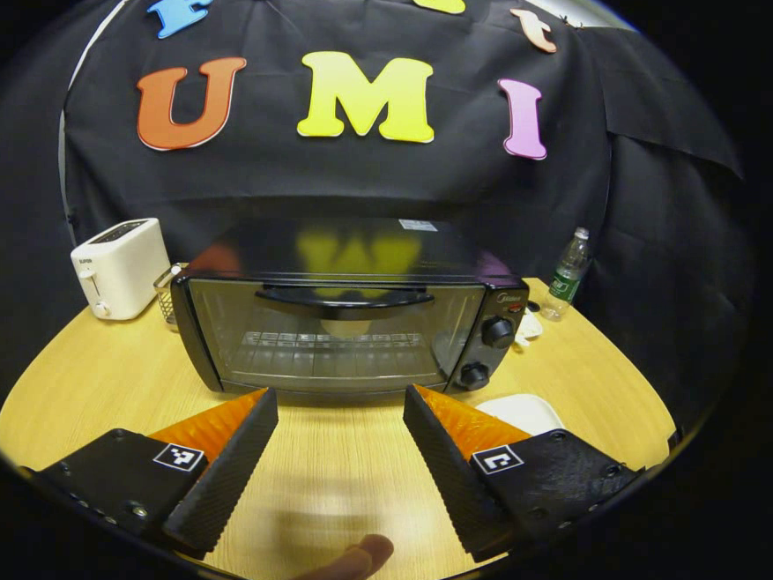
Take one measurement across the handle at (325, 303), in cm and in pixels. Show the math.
Real size: about 12.9 cm
Opposite edges: (257, 302), (427, 305)
Size in pixels = sqrt((427 - 257)^2 + (305 - 302)^2) = 170 px
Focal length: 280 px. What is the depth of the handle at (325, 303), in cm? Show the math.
Distance = focal length * real size / size in pixels = 280 * 12.9 / 170 = 21.2 cm
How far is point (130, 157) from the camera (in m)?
0.509
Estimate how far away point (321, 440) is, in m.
0.248
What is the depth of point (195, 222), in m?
0.610
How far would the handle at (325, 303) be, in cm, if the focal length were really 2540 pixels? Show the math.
Distance = focal length * real size / size in pixels = 2540 * 12.9 / 170 = 192.7 cm
